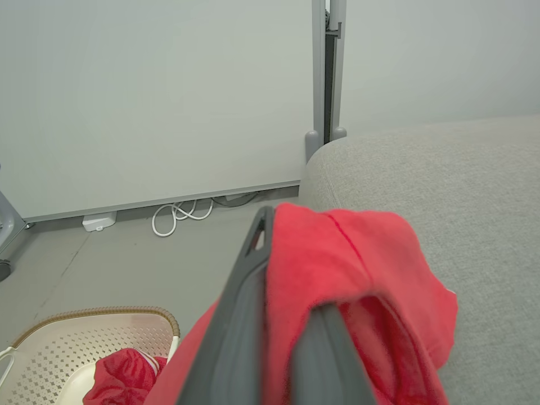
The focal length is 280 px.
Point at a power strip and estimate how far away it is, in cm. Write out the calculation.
Position in the image: (98, 221)
Opposite edges: (83, 224), (115, 219)
Apparent span = sqrt((115 - 83)^2 + (224 - 219)^2) = 32 px
Real span: about 10.2 cm
Depth = focal length * real span / apparent span = 280 * 10.2 / 32 = 89.2 cm
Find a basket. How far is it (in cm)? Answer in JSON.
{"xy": [89, 311], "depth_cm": 47.0}
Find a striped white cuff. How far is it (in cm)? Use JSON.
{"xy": [149, 360], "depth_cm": 48.9}
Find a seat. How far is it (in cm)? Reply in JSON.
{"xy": [529, 225], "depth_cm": 26.3}
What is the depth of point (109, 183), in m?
0.810
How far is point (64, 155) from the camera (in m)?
0.743
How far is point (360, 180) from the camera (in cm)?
37.6
